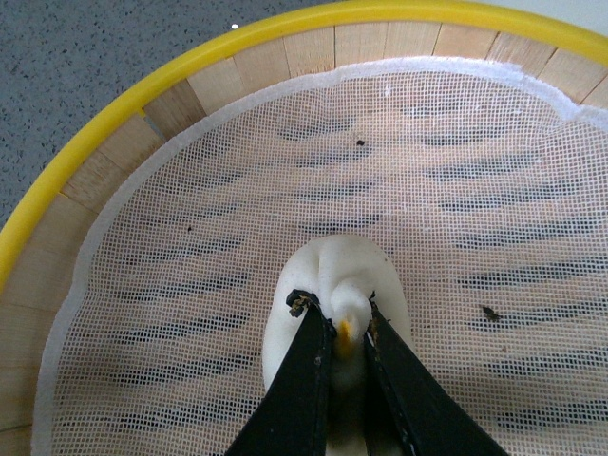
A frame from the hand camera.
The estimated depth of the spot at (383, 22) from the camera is 12.2 centimeters.
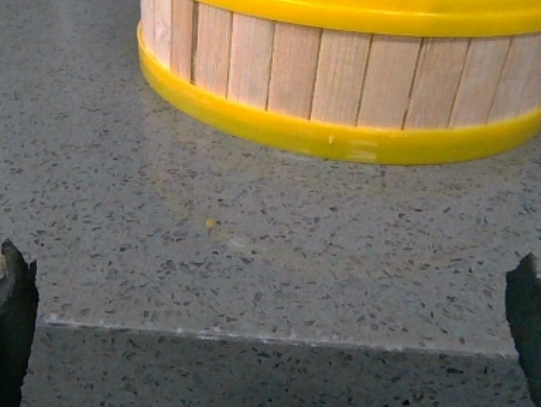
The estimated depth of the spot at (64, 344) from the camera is 15.2 centimeters.
